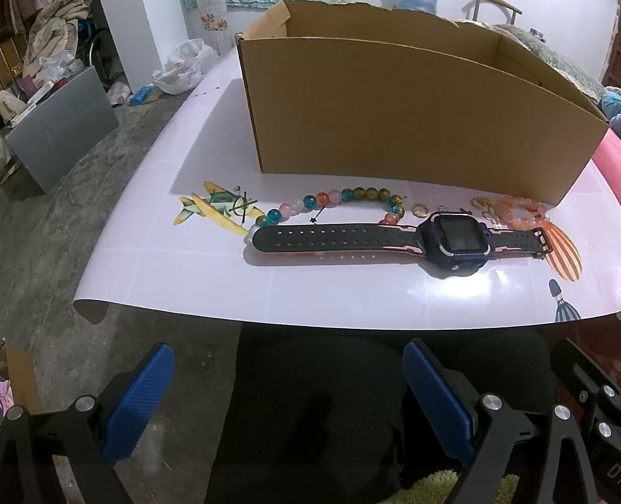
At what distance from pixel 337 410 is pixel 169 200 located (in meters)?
0.194

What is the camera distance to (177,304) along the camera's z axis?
0.162 metres

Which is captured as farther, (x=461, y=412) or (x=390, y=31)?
(x=390, y=31)

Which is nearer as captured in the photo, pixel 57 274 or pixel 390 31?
pixel 390 31

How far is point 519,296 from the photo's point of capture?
0.163 meters

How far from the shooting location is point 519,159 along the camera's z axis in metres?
0.176

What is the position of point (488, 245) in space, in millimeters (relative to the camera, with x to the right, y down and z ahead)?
(120, -6, 167)

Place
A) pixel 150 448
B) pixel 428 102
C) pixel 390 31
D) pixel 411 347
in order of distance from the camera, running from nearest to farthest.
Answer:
pixel 411 347 < pixel 428 102 < pixel 390 31 < pixel 150 448

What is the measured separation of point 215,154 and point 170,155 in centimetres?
4.9

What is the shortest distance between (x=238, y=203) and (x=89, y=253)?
84.1 cm

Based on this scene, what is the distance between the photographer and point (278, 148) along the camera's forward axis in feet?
0.654

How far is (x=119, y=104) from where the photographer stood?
51.32 inches

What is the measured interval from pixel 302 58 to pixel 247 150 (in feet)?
0.378

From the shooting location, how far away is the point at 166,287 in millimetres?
168

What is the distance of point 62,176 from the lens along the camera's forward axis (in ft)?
3.126

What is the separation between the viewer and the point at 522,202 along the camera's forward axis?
0.665ft

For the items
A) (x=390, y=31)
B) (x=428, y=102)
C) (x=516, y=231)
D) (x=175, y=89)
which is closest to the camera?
(x=428, y=102)

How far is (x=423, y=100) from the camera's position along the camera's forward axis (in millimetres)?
153

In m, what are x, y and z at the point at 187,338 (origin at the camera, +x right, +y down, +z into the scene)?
(-0.288, 0.204, 0.616)

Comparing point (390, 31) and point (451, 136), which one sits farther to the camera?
point (390, 31)

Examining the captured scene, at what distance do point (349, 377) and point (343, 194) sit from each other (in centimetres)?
12.3

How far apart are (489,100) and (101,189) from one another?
119.8 cm

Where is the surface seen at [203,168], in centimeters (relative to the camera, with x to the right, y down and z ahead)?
(-9.0, -7.3, 22.7)
